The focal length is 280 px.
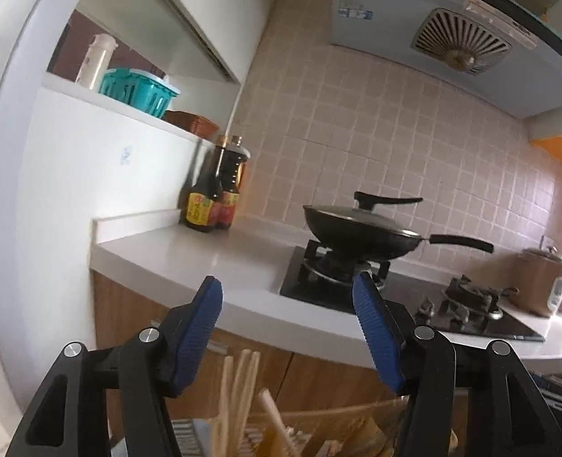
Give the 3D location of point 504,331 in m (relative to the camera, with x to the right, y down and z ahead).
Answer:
(0.545, 0.266, 0.480)

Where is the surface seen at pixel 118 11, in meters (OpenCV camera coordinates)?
(-0.402, -0.511, 0.423)

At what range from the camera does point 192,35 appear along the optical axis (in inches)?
21.84

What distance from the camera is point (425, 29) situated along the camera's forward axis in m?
0.617

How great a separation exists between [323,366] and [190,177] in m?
0.619

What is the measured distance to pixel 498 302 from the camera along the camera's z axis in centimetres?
74.5

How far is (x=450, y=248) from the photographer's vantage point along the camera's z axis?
0.905 m

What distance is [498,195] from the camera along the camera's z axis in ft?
2.787

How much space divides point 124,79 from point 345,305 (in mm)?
723

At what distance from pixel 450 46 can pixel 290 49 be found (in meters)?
0.582

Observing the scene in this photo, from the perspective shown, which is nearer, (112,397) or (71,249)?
(71,249)

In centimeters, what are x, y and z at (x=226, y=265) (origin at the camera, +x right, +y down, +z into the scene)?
(-10.9, 7.4, 54.6)

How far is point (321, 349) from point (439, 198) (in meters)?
0.773

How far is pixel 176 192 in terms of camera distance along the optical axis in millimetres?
712

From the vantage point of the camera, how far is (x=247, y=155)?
90.5 centimetres

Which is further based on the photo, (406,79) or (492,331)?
(406,79)

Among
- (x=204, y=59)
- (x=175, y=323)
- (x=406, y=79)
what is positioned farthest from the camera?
(x=406, y=79)

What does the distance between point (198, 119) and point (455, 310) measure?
0.860 m

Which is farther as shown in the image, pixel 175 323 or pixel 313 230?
pixel 313 230

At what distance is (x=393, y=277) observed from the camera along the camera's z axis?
784mm

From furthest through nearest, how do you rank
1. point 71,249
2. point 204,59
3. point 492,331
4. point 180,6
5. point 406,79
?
point 406,79 > point 204,59 > point 492,331 > point 180,6 > point 71,249

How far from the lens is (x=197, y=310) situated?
3.77 inches

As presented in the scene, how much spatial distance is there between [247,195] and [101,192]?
0.593 m
